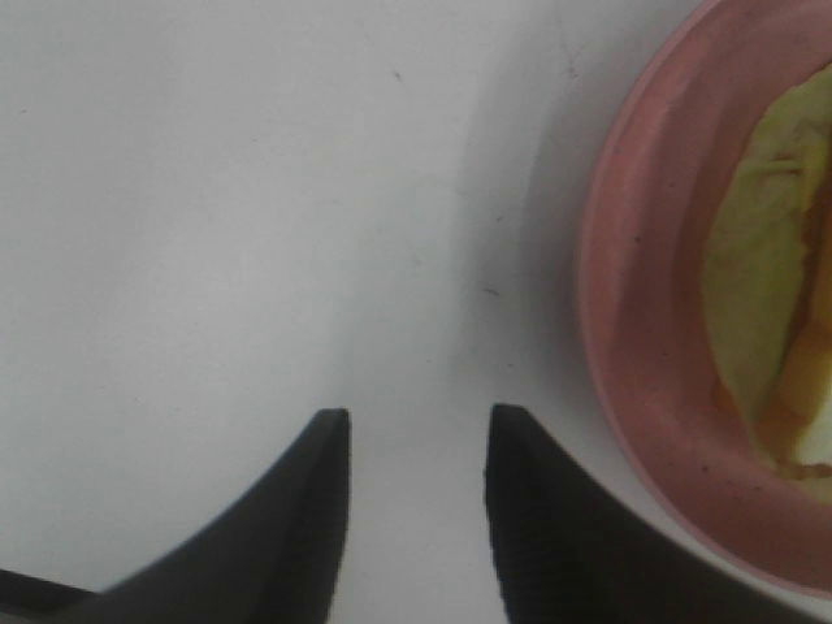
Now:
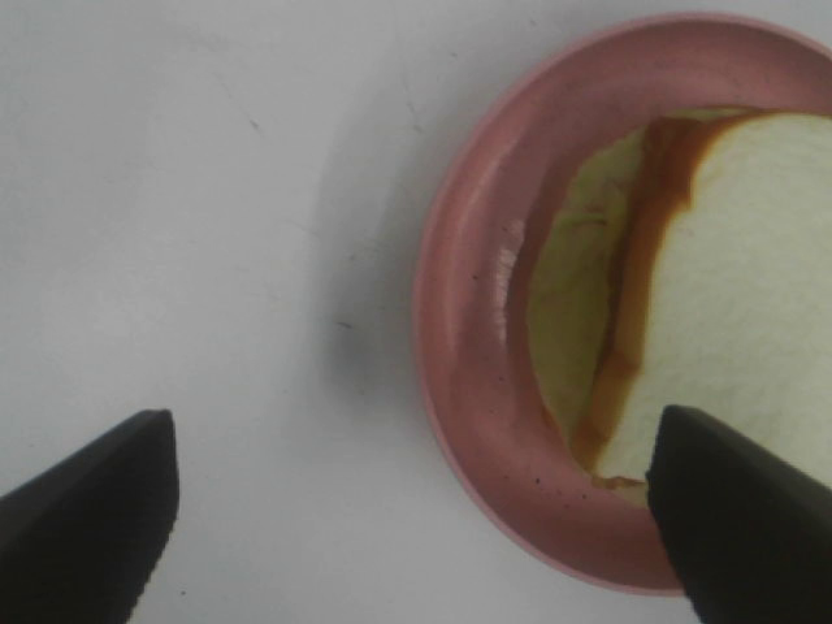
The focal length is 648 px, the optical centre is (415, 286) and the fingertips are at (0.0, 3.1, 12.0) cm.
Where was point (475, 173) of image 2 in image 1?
[644, 119]
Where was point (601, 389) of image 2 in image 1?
[794, 364]
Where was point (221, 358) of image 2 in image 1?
[368, 327]
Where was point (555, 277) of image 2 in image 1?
[736, 236]
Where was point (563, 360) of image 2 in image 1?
[746, 333]
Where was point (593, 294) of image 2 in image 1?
[784, 257]
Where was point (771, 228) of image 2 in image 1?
out of view
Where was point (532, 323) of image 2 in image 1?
[708, 289]
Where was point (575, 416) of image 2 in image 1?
[760, 395]
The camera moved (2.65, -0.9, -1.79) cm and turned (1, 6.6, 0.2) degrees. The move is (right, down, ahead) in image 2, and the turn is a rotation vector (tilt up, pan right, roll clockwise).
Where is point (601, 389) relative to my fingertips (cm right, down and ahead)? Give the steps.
Match in image 1: (794, 364)
Lens distortion: small
Corrected for the turn = (794, 364) rotated by (-1, -6.6, -0.2) degrees = (701, 370)
Parallax in x = 701 − 601 = 100 px
Pixels from centre = 701 − 415 = 286 px
Depth = (focal length × move right − pixels from centre × move ahead) / parallax = (648 × 2.65 − 286 × (-1.79)) / 100 = (1717.2 − (-511.94)) / 100 = 2229.14 / 100 = 22.3 cm
Right of the camera = (x − centre x) × depth / focal length = (601 − 415) × 22.3 / 648 = 6.4 cm
Down from the camera = (y − centre y) × depth / focal length = (389 − 286) × 22.3 / 648 = 3.5 cm
From the fingertips = (right, down, depth) − fingertips = (6.4, 3.5, 22.3) − (0.0, 3.1, 12.0) = (6.4, 0.4, 10.3) cm
Would closing now pinch that exact spot? no
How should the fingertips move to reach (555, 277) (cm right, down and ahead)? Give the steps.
Match in image 1: (736, 236)
Lens distortion: small
Corrected for the turn = (736, 236) rotated by (-1, -6.6, -0.2) degrees = (647, 249)
Parallax in x = 647 − 555 = 92 px
Pixels from centre = 647 − 415 = 232 px
Depth = (focal length × move right − pixels from centre × move ahead) / parallax = (648 × 2.65 − 232 × (-1.79)) / 92 = (1717.2 − (-415.28)) / 92 = 2132.48 / 92 = 23.2 cm
Right of the camera = (x − centre x) × depth / focal length = (555 − 415) × 23.2 / 648 = 5.0 cm
Down from the camera = (y − centre y) × depth / focal length = (277 − 286) × 23.2 / 648 = -0.3 cm
From the fingertips = (right, down, depth) − fingertips = (5.0, -0.3, 23.2) − (0.0, 3.1, 12.0) = (5.0, -3.4, 11.2) cm
Would closing now pinch that exact spot? no
